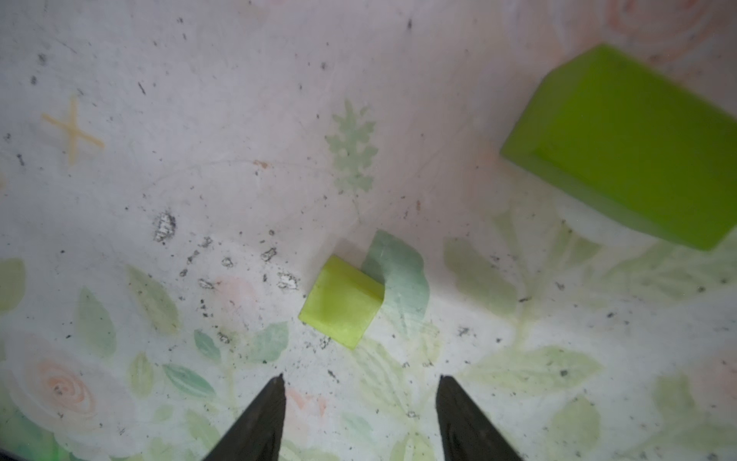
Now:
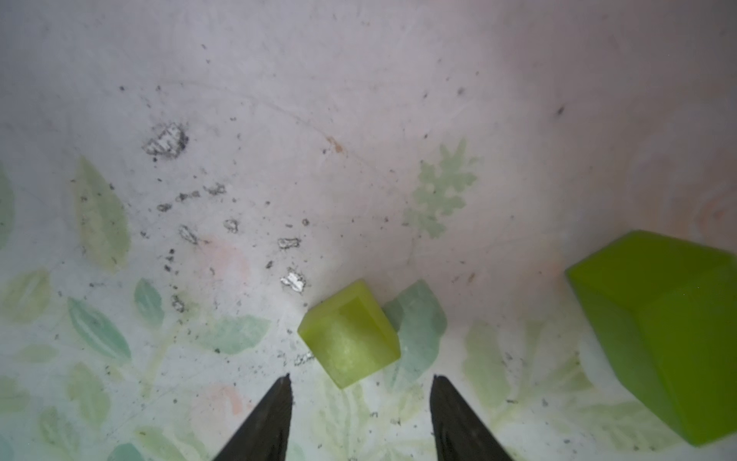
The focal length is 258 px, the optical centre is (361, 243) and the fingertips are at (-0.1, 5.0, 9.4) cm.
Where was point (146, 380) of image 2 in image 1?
[232, 405]
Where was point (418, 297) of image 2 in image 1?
[385, 246]
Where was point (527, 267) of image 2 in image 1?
[463, 169]
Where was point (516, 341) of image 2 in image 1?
[493, 240]
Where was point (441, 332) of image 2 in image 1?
[420, 266]
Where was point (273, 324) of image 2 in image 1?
[290, 323]
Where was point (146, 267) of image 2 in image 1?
[193, 320]
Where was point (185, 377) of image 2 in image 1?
[254, 392]
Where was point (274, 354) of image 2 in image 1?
[303, 347]
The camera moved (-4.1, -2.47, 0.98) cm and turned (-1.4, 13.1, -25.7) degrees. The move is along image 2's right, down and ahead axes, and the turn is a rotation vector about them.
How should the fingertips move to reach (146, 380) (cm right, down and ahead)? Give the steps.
Match in image 1: (232, 405)
Lens distortion: small, but non-square pixels can throw off triangulation
Depth by eye ~ 13.0 cm
Right of the camera ~ -10.8 cm
Down from the camera ~ 6.4 cm
Offset = (right, down, depth) - fingertips = (-10.8, 6.4, 13.0) - (-0.1, 5.0, 9.4) = (-10.7, 1.4, 3.6) cm
Between the fingers? no
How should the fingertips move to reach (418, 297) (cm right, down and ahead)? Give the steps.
Match in image 1: (385, 246)
Lens distortion: small
Corrected for the turn = (385, 246) rotated by (1.4, -13.1, 25.7) degrees = (325, 237)
Parallax in x = 325 - 418 = -93 px
Pixels from centre = 325 - 361 = -36 px
Depth = (focal length * move right - pixels from centre * move ahead) / parallax = (258 * (-4.1) - (-36) * 0.98) / (-93) = (-1057.8 - (-35.28)) / (-93) = -1022.52 / (-93) = 11.0 cm
Right of the camera = (x - centre x) * depth / focal length = (418 - 361) * 11.0 / 258 = 2.4 cm
Down from the camera = (y - centre y) * depth / focal length = (297 - 243) * 11.0 / 258 = 2.3 cm
Offset = (right, down, depth) - fingertips = (2.4, 2.3, 11.0) - (-0.1, 5.0, 9.4) = (2.5, -2.7, 1.6) cm
Between the fingers? no
